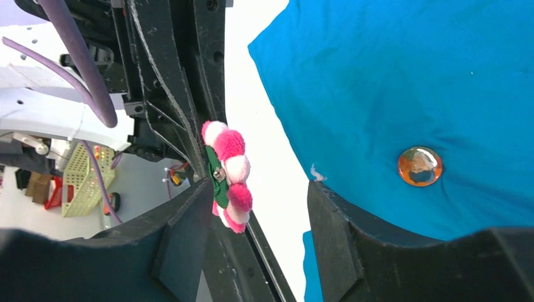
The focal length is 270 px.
Q: After a 0.06 meters push forward along its pointing axis, is the end effector still shy of the round orange pin?
A) No B) Yes
A: B) Yes
Q: Is the target, the round orange pin, left or right of where the fingers are?
A) left B) right
A: B) right
